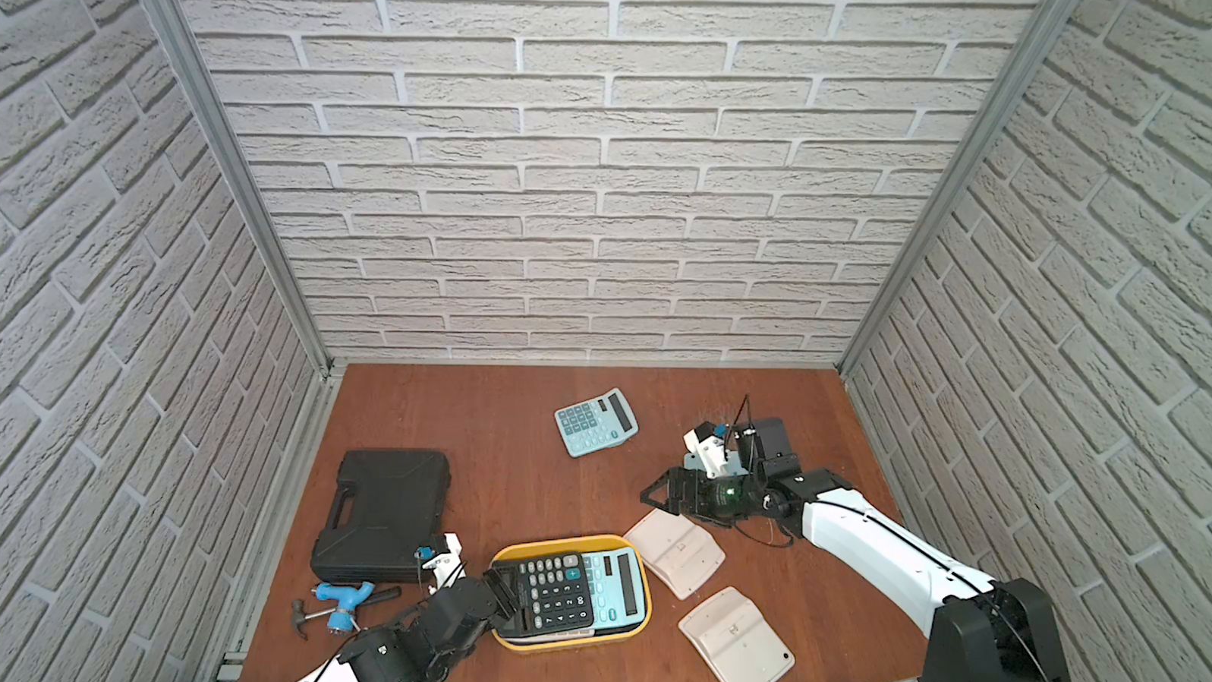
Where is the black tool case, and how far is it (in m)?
(388, 503), 0.945 m
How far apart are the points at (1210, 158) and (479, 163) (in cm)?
89.1
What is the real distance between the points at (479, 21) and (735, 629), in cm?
95.4
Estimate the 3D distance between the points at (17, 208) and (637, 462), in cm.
91.8
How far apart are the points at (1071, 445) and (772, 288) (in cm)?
55.3
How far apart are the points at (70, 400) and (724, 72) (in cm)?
94.7
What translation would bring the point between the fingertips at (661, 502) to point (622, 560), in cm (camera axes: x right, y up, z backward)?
-5.9, -9.3, -1.1
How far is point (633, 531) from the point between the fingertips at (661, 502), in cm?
12.8
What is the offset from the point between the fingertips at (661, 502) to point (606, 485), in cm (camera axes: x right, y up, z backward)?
-7.0, 0.4, -17.7
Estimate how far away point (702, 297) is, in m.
1.137
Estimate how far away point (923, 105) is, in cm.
84.6
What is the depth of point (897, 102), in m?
0.844
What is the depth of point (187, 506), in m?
0.817
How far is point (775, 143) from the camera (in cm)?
89.6
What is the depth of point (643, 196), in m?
0.964
